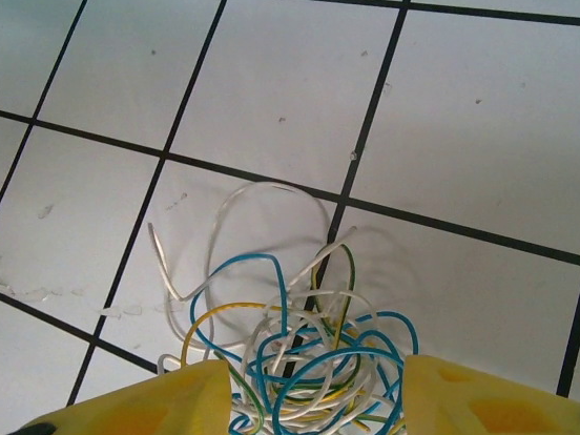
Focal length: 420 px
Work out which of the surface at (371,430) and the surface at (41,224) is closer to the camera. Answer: the surface at (371,430)
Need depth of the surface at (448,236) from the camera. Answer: 16.8cm
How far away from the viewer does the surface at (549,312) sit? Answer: 15.0cm
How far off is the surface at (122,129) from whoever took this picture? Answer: 23.4cm
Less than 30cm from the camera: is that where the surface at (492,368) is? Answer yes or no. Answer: yes
